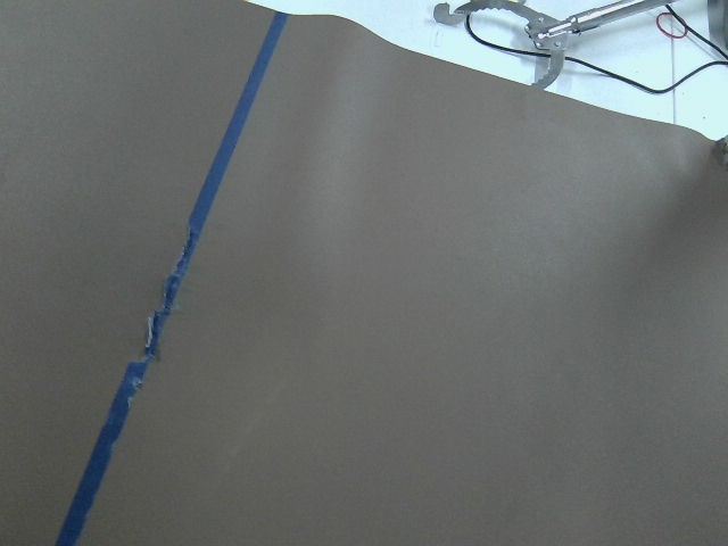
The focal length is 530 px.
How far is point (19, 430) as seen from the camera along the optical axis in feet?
0.91

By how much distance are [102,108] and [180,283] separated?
142 mm

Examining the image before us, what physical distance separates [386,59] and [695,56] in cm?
44.9

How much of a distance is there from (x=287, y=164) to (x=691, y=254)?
298mm

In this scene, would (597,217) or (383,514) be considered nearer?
(383,514)

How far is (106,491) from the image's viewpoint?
0.27m

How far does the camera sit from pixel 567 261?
0.37 m

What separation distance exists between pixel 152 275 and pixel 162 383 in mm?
67

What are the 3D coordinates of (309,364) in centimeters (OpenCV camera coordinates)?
(-3.2, 5.2, 31.3)

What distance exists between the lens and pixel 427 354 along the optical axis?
0.33 metres

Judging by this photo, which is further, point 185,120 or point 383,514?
point 185,120

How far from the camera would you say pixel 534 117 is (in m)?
0.41

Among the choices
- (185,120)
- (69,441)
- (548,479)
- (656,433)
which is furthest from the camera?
(185,120)

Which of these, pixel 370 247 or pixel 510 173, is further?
pixel 510 173

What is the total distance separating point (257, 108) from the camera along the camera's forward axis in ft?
1.24

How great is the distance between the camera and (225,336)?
31.2 centimetres

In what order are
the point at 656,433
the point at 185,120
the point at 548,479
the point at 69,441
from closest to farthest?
1. the point at 69,441
2. the point at 548,479
3. the point at 656,433
4. the point at 185,120

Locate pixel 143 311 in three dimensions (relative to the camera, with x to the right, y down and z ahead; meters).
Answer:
(-0.130, 0.021, 0.311)

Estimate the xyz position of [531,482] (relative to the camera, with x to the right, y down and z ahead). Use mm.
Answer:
(96, 119, 305)

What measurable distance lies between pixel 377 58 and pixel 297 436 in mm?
289

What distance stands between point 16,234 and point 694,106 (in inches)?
26.38

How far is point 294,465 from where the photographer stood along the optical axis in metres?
0.29

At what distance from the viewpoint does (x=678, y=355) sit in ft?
1.15
